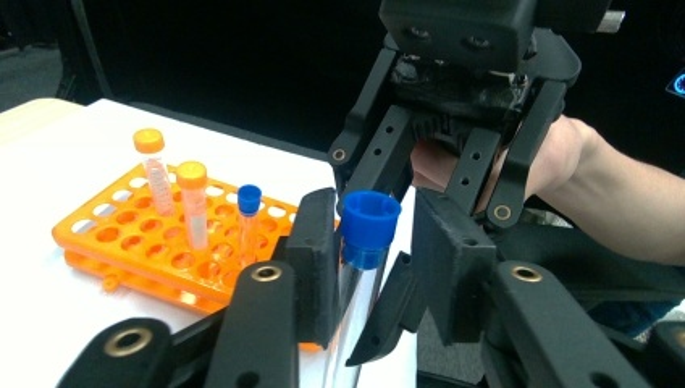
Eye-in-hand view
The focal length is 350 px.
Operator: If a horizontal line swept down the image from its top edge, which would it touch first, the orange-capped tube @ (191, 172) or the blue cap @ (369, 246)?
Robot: the orange-capped tube
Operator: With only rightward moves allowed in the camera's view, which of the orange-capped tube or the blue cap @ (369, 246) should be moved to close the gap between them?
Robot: the orange-capped tube
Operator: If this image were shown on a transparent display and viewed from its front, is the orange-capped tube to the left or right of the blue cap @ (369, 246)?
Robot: left
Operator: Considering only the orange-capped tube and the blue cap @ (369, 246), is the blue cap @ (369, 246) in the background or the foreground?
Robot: the foreground
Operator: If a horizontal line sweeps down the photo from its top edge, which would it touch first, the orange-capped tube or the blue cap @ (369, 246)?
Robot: the orange-capped tube
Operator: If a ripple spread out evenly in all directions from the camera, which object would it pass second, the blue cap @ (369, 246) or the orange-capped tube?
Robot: the orange-capped tube
